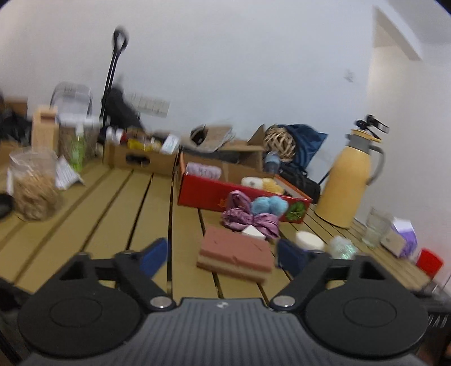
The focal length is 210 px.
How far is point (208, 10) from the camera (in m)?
0.896
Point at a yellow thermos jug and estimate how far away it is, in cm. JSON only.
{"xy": [349, 178], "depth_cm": 55.0}
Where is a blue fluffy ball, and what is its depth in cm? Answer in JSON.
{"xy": [278, 205], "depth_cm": 41.9}
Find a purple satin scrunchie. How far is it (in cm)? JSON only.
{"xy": [237, 218], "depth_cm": 39.0}
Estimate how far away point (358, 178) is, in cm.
53.8
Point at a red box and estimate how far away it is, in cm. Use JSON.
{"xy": [198, 192], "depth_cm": 43.1}
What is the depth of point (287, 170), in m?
0.847
